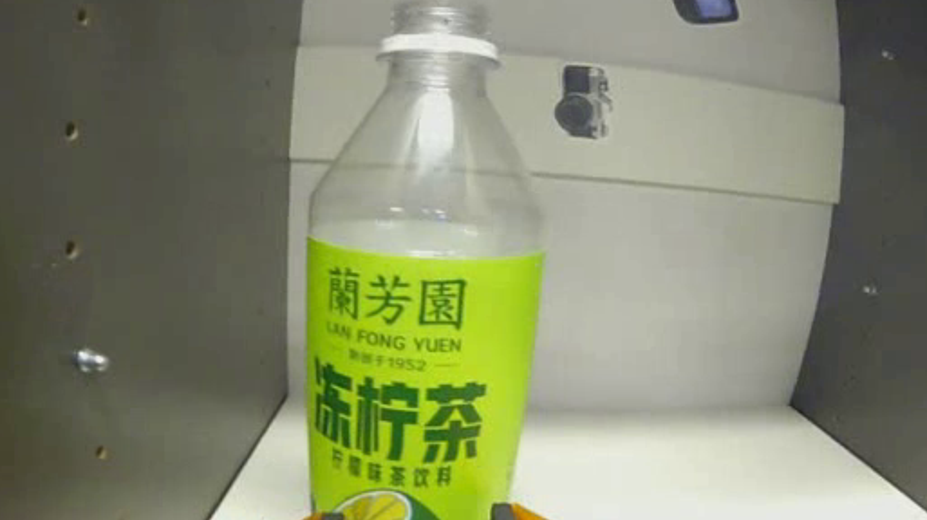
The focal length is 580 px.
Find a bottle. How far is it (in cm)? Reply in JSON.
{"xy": [423, 215], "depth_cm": 12.6}
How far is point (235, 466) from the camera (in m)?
0.257
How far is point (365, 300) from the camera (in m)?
0.128
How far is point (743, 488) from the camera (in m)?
0.254
